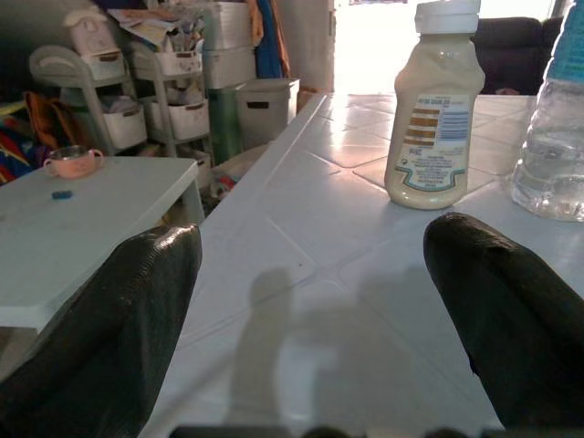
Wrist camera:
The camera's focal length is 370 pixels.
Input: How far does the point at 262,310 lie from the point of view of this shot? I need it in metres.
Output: 0.191
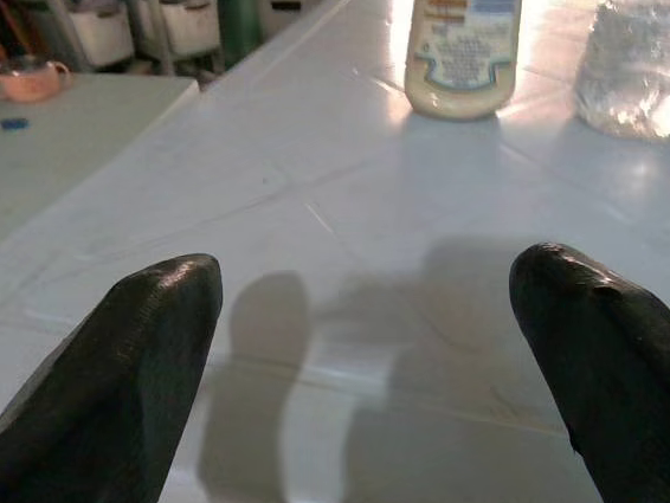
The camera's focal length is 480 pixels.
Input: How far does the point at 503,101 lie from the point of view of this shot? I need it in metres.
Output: 0.260
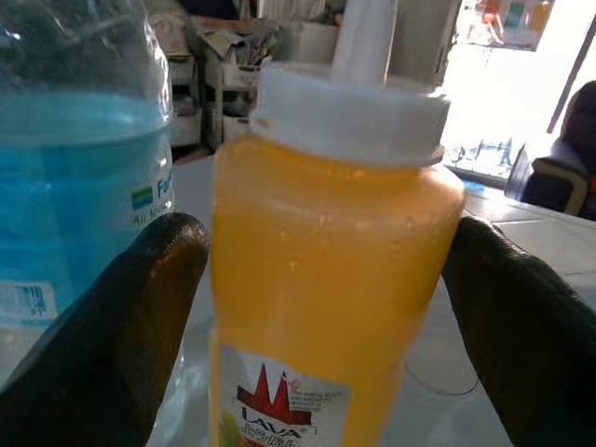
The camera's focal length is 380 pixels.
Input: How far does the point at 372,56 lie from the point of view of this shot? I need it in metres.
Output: 0.064
